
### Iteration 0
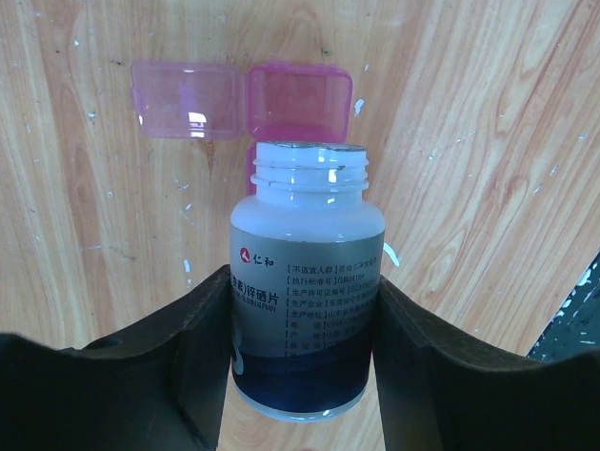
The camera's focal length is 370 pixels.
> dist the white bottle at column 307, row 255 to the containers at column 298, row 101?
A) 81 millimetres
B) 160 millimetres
A)
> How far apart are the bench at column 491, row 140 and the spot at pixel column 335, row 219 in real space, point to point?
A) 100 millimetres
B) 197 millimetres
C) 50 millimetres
A)
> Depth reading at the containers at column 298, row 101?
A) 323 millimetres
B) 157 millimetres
B)

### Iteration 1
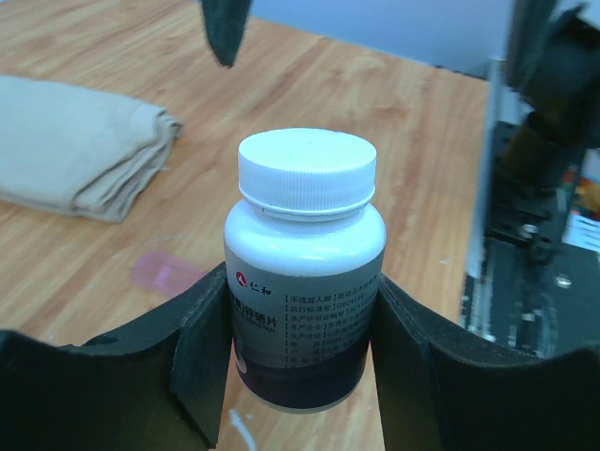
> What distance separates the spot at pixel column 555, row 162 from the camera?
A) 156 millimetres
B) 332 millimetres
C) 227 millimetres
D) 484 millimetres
B)

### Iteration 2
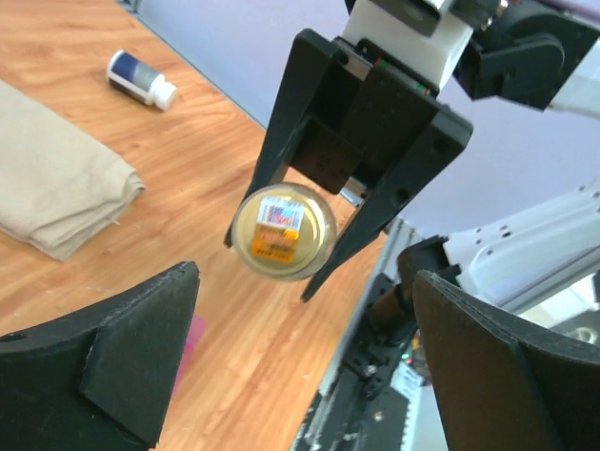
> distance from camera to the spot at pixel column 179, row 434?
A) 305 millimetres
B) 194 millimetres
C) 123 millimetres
A)
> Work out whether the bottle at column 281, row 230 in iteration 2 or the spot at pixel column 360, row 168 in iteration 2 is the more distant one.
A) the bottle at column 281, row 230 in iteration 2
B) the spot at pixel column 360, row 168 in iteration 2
B)
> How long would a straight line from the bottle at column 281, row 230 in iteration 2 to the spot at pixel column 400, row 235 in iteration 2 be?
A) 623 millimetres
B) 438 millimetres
A)

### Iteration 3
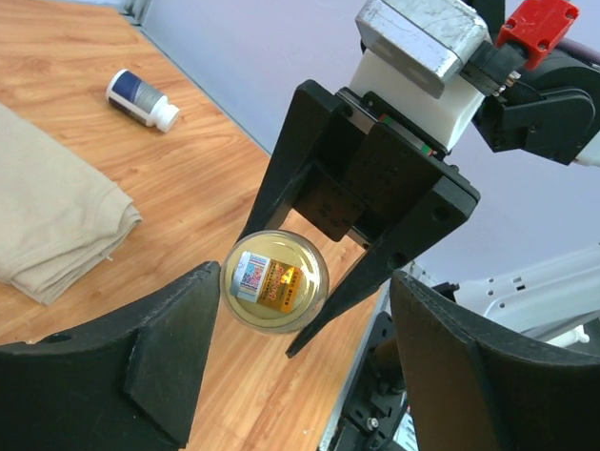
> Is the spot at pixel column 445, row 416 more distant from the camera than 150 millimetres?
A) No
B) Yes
A)
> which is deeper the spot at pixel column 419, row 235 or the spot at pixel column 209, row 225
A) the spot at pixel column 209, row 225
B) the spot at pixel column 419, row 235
A)
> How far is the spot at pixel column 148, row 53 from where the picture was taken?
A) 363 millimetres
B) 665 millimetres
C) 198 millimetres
B)
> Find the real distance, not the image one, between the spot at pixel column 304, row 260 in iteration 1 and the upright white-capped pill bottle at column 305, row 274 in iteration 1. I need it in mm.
4 millimetres
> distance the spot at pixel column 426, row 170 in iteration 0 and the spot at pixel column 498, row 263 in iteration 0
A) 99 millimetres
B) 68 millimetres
B)
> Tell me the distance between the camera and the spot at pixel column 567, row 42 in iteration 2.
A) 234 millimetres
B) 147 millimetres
A)
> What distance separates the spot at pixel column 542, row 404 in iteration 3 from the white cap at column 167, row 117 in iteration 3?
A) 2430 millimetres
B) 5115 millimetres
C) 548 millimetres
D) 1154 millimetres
C)
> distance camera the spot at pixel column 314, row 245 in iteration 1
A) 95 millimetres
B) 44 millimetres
A)
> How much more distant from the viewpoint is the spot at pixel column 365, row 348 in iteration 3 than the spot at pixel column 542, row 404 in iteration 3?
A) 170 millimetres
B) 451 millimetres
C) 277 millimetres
B)
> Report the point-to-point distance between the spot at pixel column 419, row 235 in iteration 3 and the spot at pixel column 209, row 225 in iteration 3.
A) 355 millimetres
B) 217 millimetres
A)
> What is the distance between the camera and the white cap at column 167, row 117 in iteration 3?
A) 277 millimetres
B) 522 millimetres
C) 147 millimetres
B)
